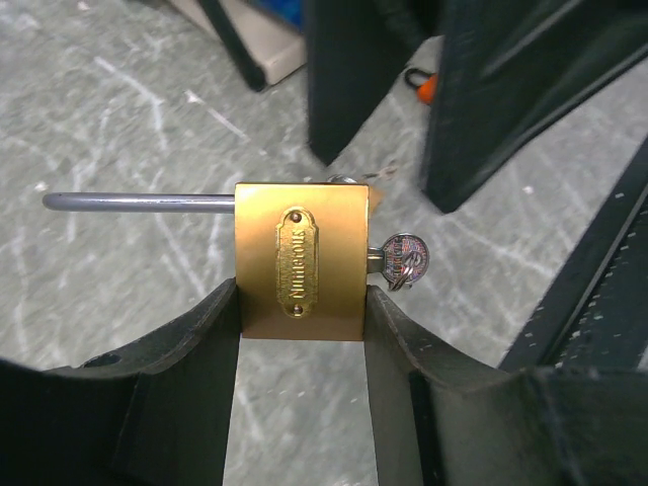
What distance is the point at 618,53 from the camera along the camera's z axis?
10.1 cm

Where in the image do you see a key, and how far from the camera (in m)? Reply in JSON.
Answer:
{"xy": [404, 258], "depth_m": 0.151}

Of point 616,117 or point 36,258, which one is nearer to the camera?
point 36,258

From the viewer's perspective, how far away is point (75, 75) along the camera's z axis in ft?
1.423

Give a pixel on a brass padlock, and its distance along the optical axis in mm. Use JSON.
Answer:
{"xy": [301, 259], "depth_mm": 134}

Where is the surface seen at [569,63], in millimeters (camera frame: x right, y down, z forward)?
(65, -48, 104)

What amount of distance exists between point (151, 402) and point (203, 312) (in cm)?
4.6

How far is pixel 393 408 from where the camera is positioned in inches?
3.27

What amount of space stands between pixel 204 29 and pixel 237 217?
1.413 feet

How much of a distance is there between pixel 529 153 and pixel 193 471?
18.96 inches

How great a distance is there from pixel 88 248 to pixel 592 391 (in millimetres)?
404

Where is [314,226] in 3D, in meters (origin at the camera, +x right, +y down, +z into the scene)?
(-0.003, -0.006, 0.132)

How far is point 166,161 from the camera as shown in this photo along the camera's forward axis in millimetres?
403

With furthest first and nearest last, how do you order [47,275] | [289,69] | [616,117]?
[616,117] → [289,69] → [47,275]

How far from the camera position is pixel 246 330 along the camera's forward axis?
140 mm

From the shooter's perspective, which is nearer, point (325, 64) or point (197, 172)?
point (325, 64)

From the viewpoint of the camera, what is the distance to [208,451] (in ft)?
0.315

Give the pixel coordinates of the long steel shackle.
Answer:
[143, 200]

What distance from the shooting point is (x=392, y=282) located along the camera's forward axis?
155 millimetres

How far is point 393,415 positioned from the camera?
0.272 feet
